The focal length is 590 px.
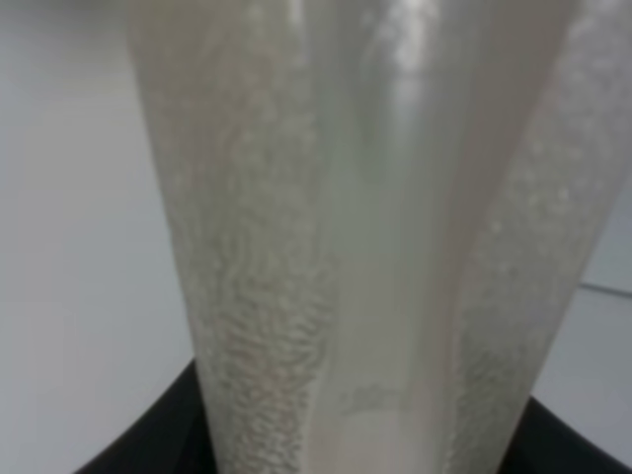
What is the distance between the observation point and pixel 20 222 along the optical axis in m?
0.208

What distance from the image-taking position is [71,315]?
8.94 inches

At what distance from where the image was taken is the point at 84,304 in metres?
0.230

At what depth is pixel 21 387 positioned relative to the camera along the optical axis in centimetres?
21.8

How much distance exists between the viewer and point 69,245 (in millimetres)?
222

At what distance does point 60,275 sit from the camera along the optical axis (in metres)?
0.221

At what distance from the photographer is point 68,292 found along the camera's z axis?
225 mm

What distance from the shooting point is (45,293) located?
218 millimetres

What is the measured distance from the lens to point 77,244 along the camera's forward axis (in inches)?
8.84
